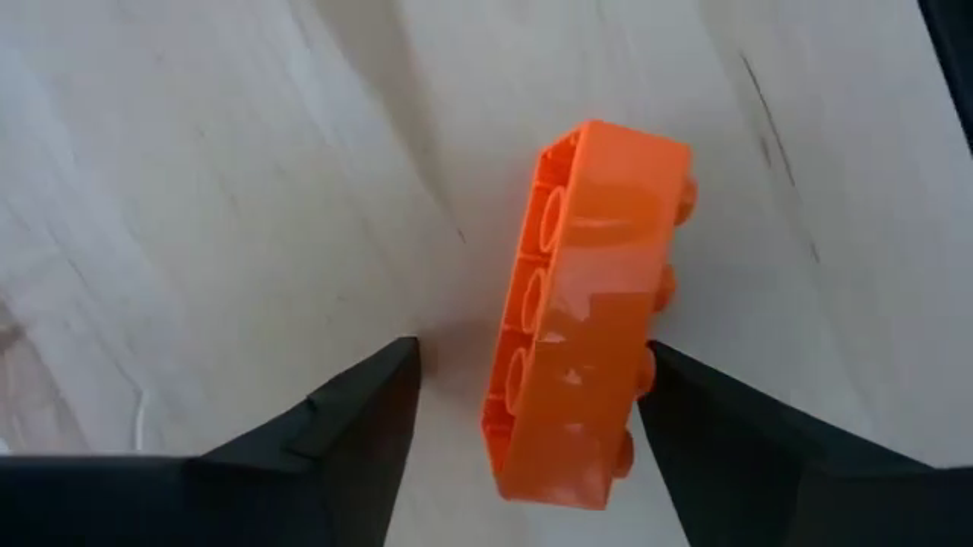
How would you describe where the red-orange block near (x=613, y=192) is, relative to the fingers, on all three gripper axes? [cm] right: 0.9 / up: 4.2 / back: 2.0
